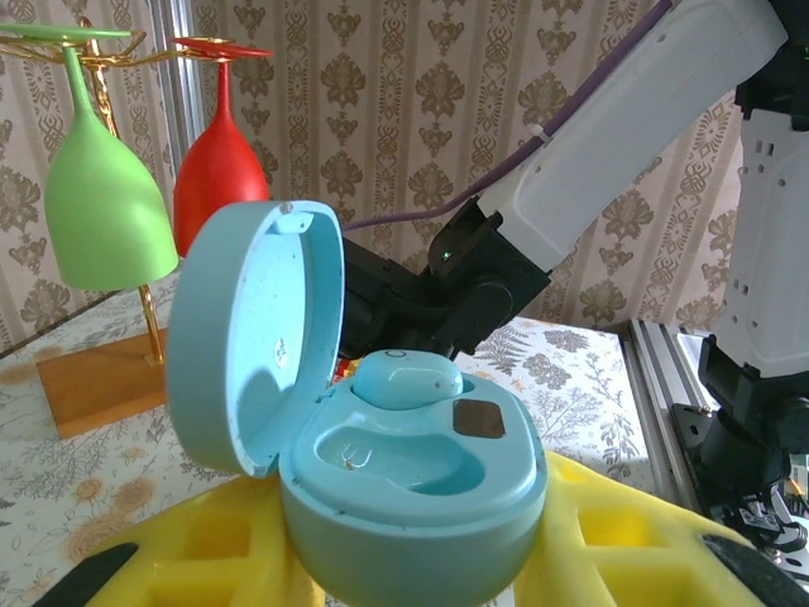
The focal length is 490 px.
In this photo, which way must the lid at (x=257, y=310) travel vertically to reach the pale blue charging case at (x=411, y=467): up or down?
=> down
Pretend the robot grabs the earbud at (x=395, y=380) and brings it to the lid at (x=257, y=310). Does the gripper carry it left or right in the frame?
=> left
For the lid at (x=257, y=310), the stationary target, which direction must the pale blue charging case at (x=411, y=467) be moved horizontally in the image?
=> left
